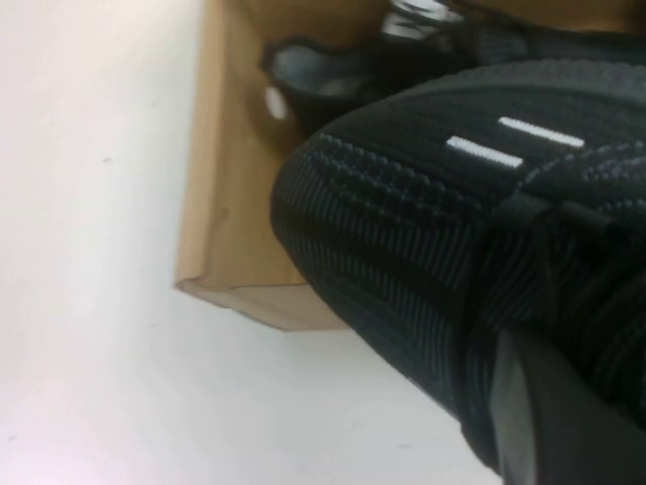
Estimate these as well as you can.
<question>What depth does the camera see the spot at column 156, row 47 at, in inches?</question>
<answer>25.1 inches or so.</answer>
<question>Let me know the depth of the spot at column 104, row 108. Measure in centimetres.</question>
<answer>Depth: 64.5 centimetres.</answer>
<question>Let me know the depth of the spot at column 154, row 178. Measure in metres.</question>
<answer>The depth is 0.578 metres.</answer>
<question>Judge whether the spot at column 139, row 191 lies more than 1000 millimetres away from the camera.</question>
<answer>nope</answer>
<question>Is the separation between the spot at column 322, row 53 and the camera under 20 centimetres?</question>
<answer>nope</answer>
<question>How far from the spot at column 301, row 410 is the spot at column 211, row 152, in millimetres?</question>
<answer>The distance is about 192 millimetres.</answer>
